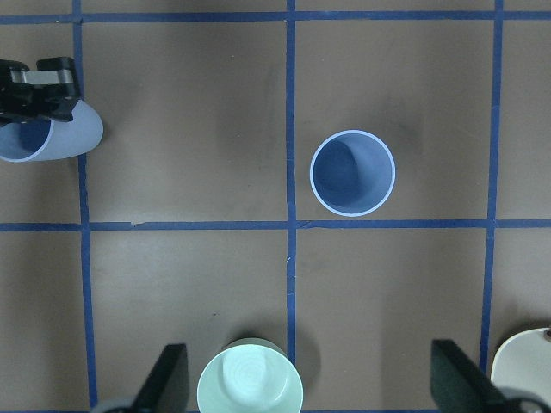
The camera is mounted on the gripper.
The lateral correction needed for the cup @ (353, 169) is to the right.
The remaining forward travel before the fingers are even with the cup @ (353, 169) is 31 cm.
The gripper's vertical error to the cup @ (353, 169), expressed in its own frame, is 7 cm up.
